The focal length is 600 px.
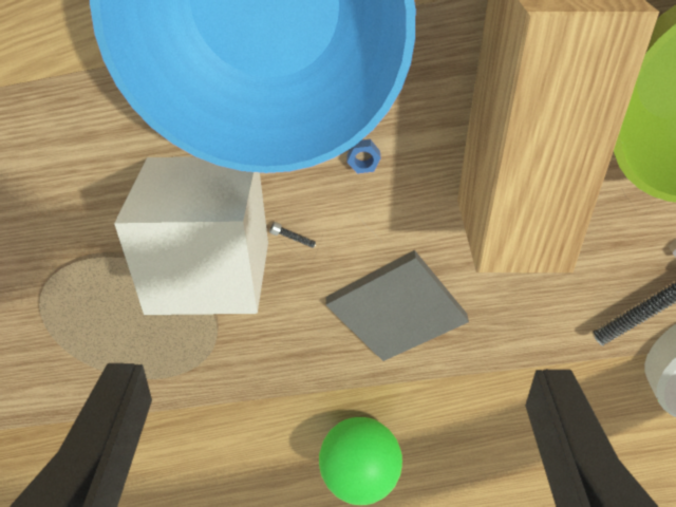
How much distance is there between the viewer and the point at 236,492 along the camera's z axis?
452 millimetres

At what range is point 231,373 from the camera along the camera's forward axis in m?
0.36

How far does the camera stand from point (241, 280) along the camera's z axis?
0.25 meters

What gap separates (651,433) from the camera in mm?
400

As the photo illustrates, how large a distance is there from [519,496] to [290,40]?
1.246 feet

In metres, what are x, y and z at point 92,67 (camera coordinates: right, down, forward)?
(-0.099, -0.075, 0.242)

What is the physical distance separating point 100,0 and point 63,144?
9.1 centimetres

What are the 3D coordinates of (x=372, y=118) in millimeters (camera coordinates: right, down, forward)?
(12, -49, 217)

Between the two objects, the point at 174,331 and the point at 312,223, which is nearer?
the point at 312,223

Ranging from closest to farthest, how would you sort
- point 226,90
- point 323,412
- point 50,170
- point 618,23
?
point 618,23 < point 226,90 < point 50,170 < point 323,412

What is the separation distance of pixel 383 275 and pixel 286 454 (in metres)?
0.18

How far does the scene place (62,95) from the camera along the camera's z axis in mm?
250

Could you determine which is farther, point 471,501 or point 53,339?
point 471,501

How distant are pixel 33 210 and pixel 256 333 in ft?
0.43

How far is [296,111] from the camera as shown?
9.38 inches

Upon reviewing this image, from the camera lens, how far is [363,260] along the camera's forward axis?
0.31m

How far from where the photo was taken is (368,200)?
282 mm
